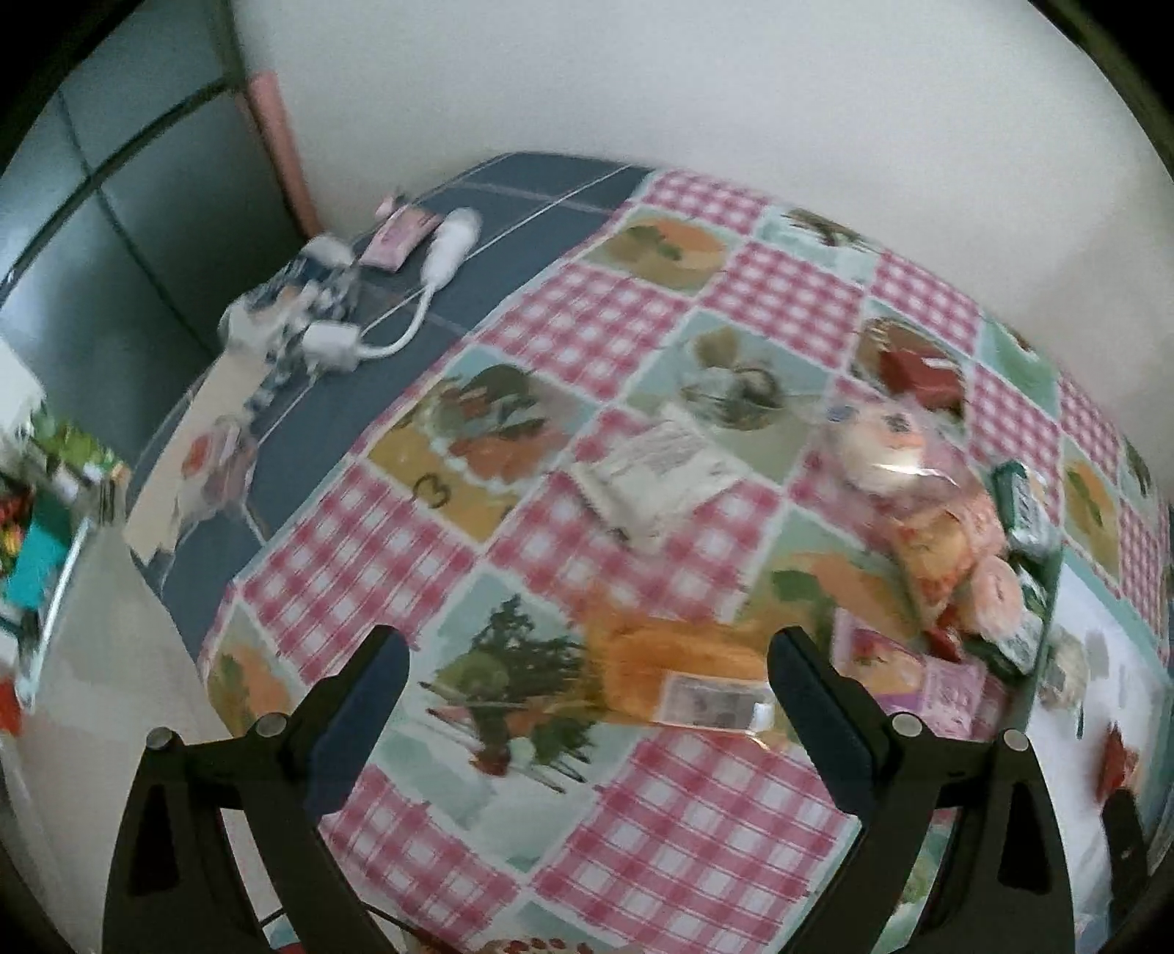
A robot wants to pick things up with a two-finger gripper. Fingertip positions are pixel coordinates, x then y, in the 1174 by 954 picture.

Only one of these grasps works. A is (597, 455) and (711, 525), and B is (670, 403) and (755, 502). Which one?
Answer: A

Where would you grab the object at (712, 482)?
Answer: [[620, 437], [711, 522]]

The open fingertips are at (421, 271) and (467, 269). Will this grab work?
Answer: Yes

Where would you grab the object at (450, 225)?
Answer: [[417, 258], [486, 256]]

